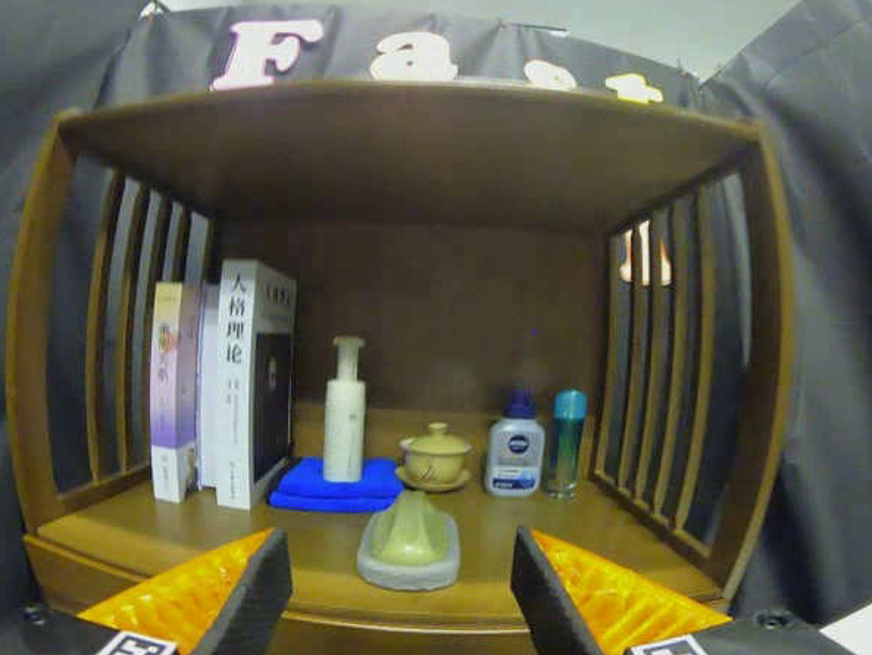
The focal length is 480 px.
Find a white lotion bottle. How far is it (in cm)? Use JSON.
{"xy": [343, 434], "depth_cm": 49.7}
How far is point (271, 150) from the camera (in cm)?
36.8
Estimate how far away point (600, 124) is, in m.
0.287
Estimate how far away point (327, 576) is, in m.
0.305
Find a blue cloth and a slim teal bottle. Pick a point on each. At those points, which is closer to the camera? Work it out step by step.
Blue cloth: pixel (305, 490), depth ≈ 43.4 cm
Slim teal bottle: pixel (572, 405), depth ≈ 50.4 cm
Depths: 43.4 < 50.4
Closer to the camera: blue cloth
